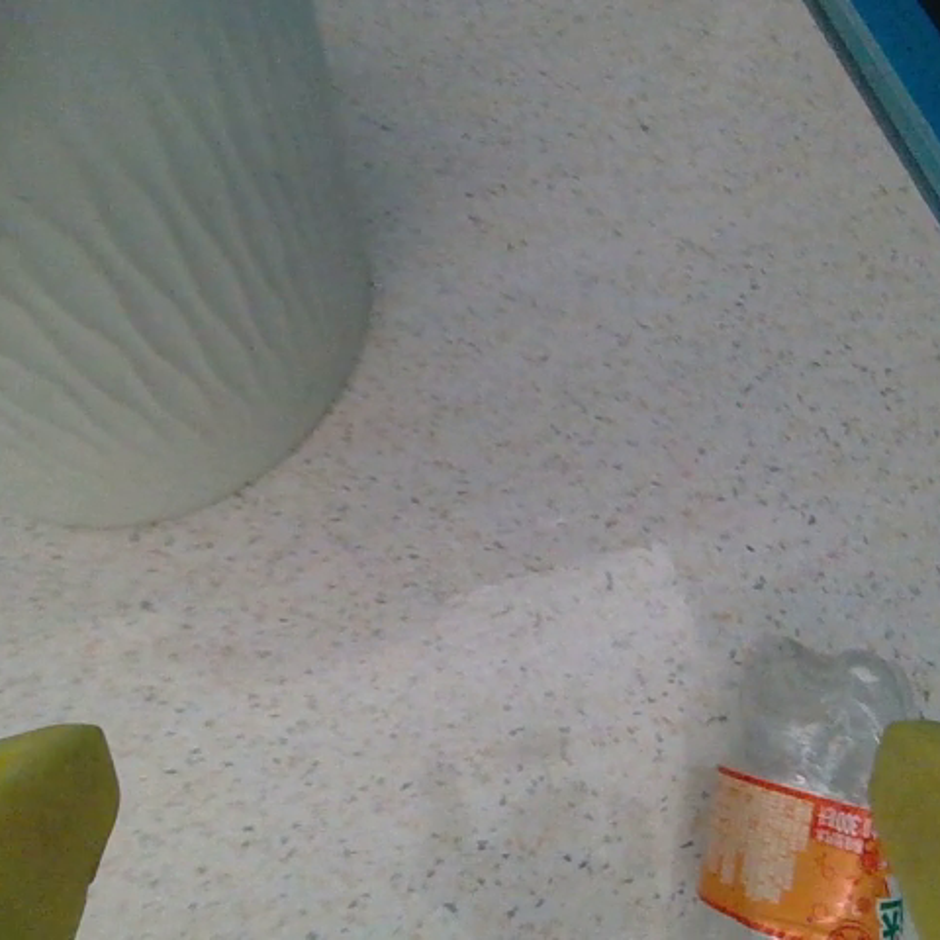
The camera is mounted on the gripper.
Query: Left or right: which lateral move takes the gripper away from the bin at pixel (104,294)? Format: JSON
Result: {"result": "right"}
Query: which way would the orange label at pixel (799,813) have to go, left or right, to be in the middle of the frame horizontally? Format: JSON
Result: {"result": "left"}
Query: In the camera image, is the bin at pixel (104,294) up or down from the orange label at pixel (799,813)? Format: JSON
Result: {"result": "up"}
